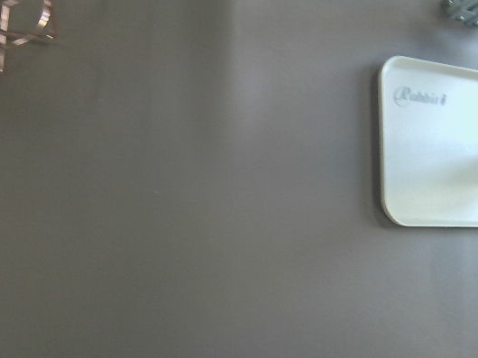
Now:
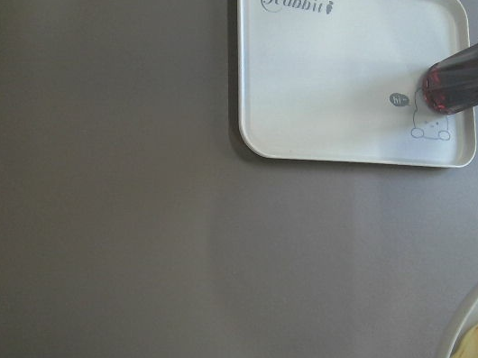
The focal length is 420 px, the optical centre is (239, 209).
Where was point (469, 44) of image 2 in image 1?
out of view
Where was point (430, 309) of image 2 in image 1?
out of view
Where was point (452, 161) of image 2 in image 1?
out of view
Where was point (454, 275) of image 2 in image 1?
out of view
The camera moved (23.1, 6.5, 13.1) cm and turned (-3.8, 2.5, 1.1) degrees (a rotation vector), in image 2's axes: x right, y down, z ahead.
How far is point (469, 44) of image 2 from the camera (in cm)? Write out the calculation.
In image 1: out of view, so can't triangulate
Depth by eye ≈ 53.3 cm
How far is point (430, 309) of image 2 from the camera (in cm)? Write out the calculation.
In image 1: out of view, so can't triangulate
Depth by eye ≈ 47.4 cm
